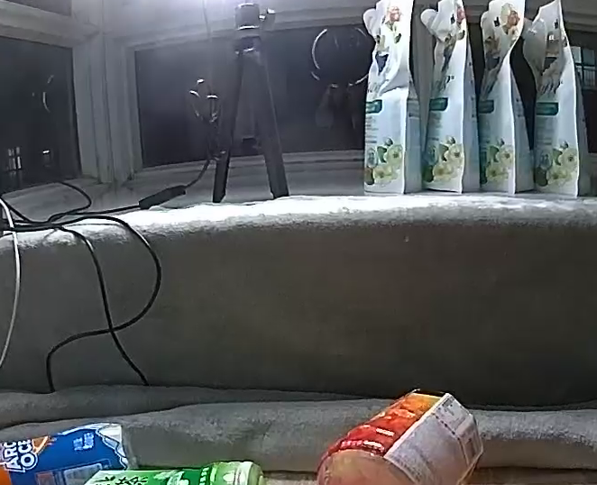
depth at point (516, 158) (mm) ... 555
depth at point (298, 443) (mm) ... 404
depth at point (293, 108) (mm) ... 1192
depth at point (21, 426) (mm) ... 457
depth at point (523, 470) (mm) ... 377
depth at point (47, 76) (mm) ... 1069
